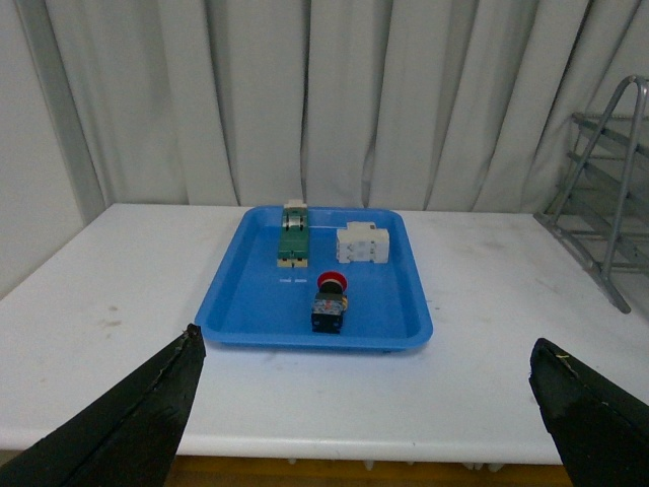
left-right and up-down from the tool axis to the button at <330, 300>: left 0.1 centimeters, down 22.4 centimeters
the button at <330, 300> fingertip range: 38.1 centimeters
